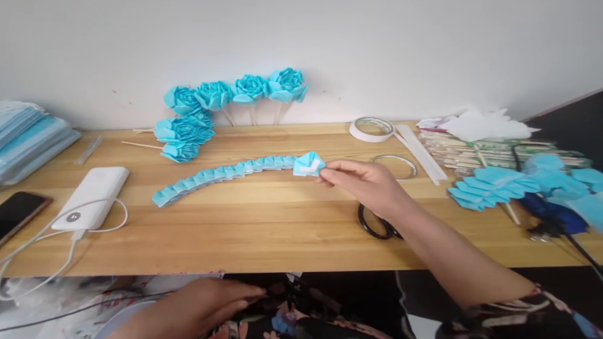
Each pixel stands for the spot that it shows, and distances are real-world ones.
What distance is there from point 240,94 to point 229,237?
12.55 inches

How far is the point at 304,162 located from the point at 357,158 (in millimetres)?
218

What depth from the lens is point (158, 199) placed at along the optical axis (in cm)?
29.6

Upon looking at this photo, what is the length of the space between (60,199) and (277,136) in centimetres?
47.1

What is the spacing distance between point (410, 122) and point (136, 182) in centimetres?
65.5

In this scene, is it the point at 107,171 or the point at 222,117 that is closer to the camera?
the point at 107,171

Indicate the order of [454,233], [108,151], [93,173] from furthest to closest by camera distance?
1. [108,151]
2. [93,173]
3. [454,233]

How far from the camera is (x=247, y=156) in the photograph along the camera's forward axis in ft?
1.300

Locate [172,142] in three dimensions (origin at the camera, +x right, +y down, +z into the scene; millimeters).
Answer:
(-247, -68, 324)

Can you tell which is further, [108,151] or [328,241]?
[108,151]

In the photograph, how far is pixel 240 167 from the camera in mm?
363

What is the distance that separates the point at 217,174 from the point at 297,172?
0.612 ft

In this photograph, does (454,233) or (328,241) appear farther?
(328,241)

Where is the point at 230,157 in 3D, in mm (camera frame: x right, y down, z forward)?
(-153, -36, 389)

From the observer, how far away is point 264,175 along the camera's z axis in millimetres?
367

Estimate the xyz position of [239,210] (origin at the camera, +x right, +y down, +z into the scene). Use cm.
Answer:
(-10.6, 9.3, 31.7)

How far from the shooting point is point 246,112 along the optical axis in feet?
1.369

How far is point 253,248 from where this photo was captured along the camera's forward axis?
0.289 metres

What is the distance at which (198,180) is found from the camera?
33.1 centimetres

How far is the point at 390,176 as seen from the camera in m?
0.250

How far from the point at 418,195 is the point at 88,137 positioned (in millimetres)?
742

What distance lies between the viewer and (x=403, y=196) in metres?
0.242

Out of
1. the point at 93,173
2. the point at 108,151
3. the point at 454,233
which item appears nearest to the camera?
the point at 454,233
